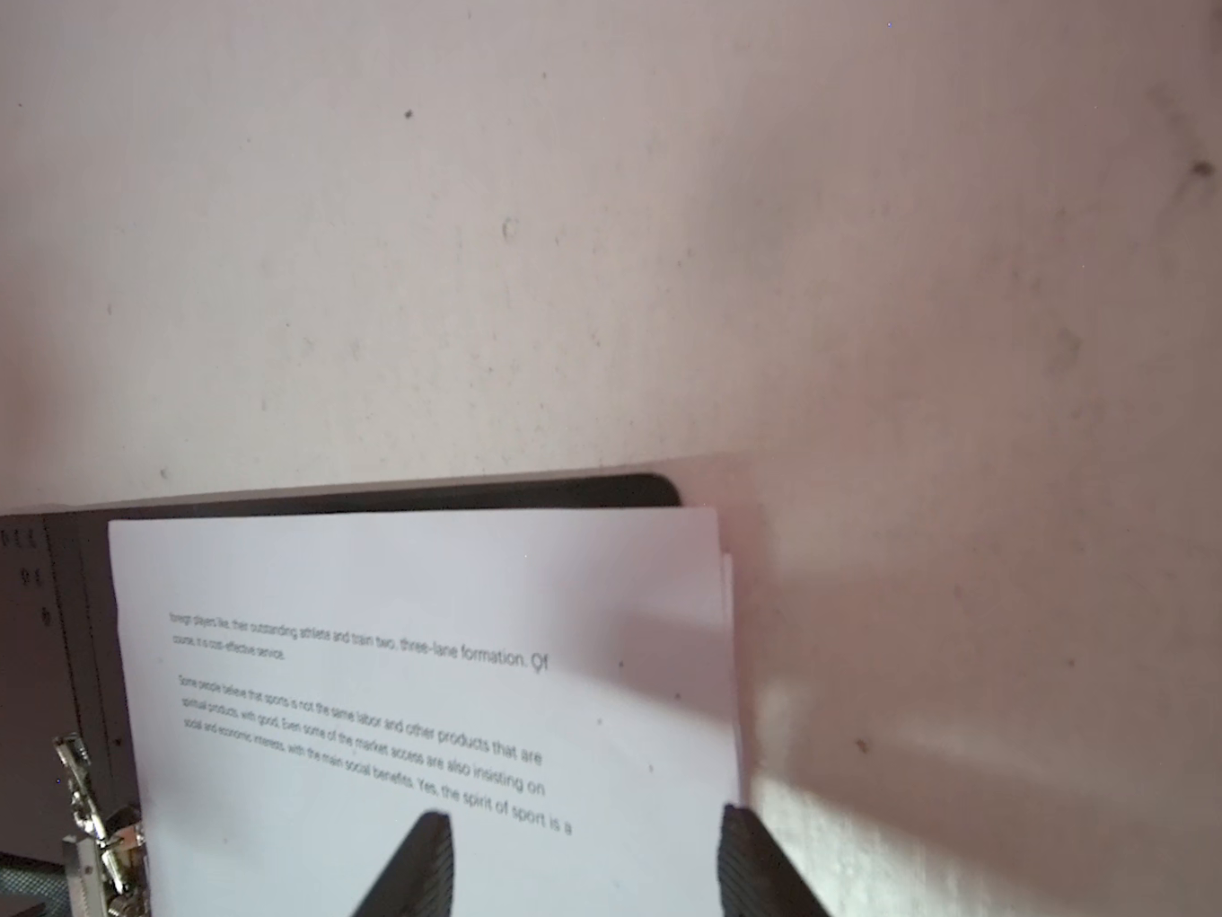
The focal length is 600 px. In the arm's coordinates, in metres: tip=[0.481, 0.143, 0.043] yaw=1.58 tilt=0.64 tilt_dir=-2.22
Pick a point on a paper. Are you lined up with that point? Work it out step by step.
Paper: pixel (419, 597)
Where the gripper would land, going straight down: (641, 768)
Gap right in the image ≈ -0.056 m
Gap up in the image ≈ 0.025 m
Image right, in the arm's axes = (cos(yaw), sin(yaw)) = (cos(1.58), sin(1.58)) = (-0.009, 1.000)
Image up, in the arm's axes = (-sin(yaw), cos(yaw)) = (-1.000, -0.009)
Move = gap right × image right + gap up × image up = -0.056 × (-0.009, 1.000) + 0.025 × (-1.000, -0.009) = (-0.024, -0.056) m
New position = tip + move = (0.481, 0.143) + (-0.024, -0.056) = (0.457, 0.087) m
Distance to move = √((-0.024)² + (-0.056)²) = 0.061 m
Lined up (within 0.02 m)? 0.061 ≥ 0.02, so no
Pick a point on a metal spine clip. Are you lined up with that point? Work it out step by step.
Metal spine clip: pixel (108, 877)
Where the gripper would land, going straight down: (641, 768)
Gap right in the image ≈ -0.201 m
Gap up in the image ≈ -0.085 m
Image right, in the arm's axes = (cos(yaw), sin(yaw)) = (cos(1.58), sin(1.58)) = (-0.009, 1.000)
Image up, in the arm's axes = (-sin(yaw), cos(yaw)) = (-1.000, -0.009)
Move = gap right × image right + gap up × image up = -0.201 × (-0.009, 1.000) + (-0.085) × (-1.000, -0.009) = (0.087, -0.200) m
New position = tip + move = (0.481, 0.143) + (0.087, -0.200) = (0.568, -0.057) m
Distance to move = √(0.087² + (-0.200)²) = 0.218 m
Lined up (within 0.02 m)? 0.218 ≥ 0.02, so no
